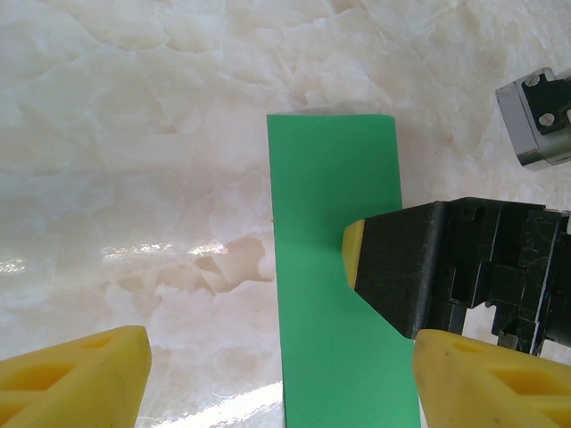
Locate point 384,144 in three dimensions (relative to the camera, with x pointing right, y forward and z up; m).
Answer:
(0.075, 0.253, 0.053)

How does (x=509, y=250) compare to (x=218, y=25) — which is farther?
(x=218, y=25)

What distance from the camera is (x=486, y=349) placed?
77mm

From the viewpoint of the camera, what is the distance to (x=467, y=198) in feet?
0.450

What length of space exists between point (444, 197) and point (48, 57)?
27.8cm

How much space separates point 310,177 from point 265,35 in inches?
3.48

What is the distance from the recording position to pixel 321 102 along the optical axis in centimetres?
22.5

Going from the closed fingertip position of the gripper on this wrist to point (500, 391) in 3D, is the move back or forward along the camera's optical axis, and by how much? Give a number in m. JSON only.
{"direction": "back", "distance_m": 0.033}

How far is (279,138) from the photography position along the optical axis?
8.16 inches

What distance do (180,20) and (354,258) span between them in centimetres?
14.9

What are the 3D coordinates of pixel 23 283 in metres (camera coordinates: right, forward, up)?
(-0.104, 0.141, -0.027)

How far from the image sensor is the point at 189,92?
18.0 cm

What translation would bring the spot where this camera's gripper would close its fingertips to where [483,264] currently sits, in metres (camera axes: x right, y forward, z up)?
(0.076, 0.037, 0.016)

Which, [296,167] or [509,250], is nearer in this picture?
[509,250]

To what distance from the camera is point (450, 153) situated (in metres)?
0.295

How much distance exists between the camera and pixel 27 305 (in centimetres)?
14.1

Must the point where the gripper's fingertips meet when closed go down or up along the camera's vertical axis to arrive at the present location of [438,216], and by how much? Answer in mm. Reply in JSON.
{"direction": "up", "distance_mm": 35}

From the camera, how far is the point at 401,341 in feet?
0.821

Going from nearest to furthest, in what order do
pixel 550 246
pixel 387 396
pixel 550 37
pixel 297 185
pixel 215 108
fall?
pixel 550 246 < pixel 215 108 < pixel 297 185 < pixel 387 396 < pixel 550 37

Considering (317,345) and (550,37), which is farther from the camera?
(550,37)

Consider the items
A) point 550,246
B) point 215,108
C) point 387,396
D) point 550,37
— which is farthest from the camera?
point 550,37

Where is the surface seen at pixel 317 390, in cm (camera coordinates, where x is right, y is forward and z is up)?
(2.3, 21.1, -10.5)

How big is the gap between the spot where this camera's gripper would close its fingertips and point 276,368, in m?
0.116

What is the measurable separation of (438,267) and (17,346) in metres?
0.171

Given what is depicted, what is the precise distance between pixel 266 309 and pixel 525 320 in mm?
120

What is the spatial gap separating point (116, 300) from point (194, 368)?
52 millimetres

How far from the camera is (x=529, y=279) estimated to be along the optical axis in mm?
128
